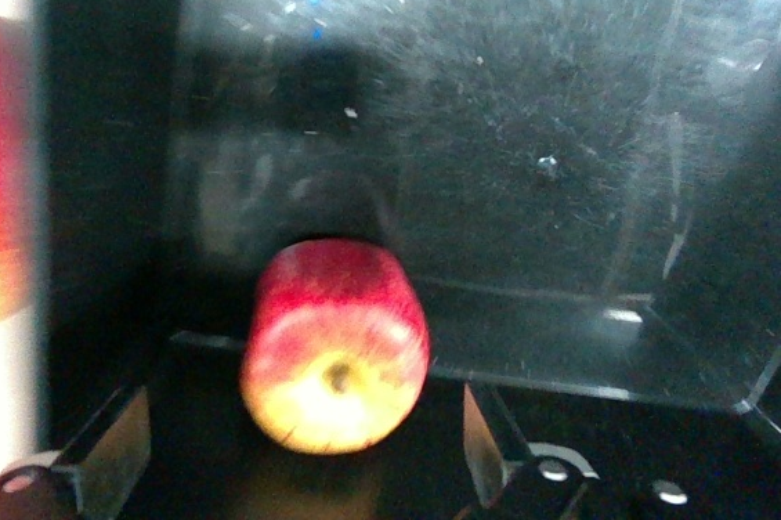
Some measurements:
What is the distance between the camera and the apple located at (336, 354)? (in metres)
0.184 metres.
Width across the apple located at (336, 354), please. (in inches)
2.6 inches.
